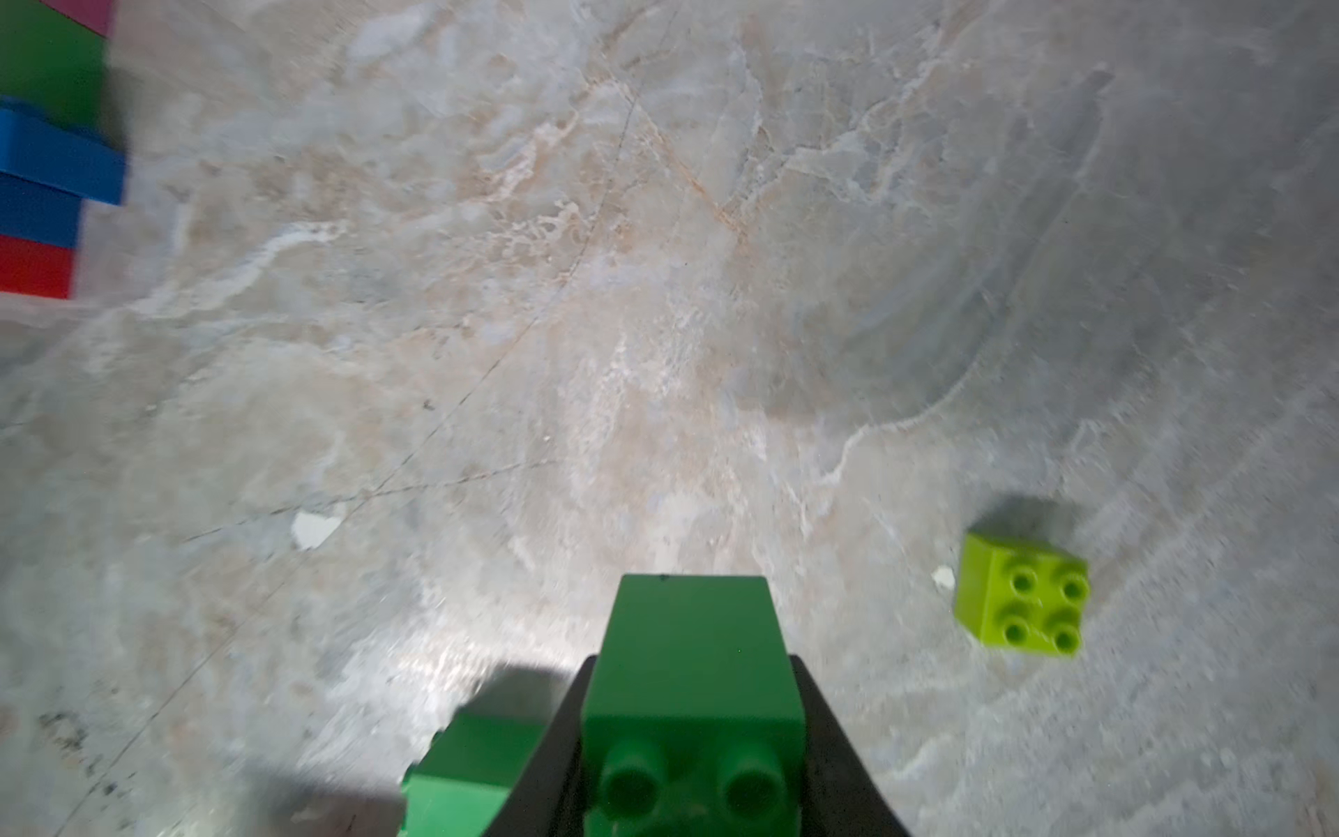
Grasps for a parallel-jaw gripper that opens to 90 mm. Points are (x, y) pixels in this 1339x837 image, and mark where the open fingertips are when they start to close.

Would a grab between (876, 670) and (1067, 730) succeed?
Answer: No

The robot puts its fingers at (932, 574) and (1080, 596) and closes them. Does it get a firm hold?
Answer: Yes

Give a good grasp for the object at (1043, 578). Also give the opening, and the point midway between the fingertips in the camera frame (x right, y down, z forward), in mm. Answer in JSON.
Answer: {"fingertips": [[917, 525], [1110, 587]], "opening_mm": 74, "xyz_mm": [123, 49, 174]}

